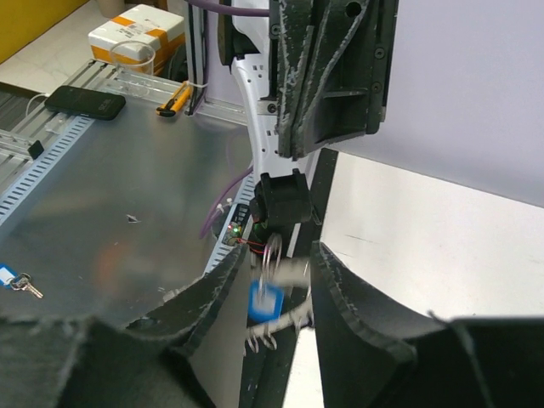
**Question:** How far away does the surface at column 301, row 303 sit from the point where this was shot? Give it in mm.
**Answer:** 568 millimetres

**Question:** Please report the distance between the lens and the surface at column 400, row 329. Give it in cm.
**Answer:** 6.6 centimetres

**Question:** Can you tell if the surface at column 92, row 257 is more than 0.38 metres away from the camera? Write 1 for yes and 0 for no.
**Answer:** 1

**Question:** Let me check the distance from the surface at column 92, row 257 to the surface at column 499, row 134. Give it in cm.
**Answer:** 77.0 centimetres

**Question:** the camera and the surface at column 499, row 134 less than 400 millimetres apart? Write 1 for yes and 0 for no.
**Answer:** 0

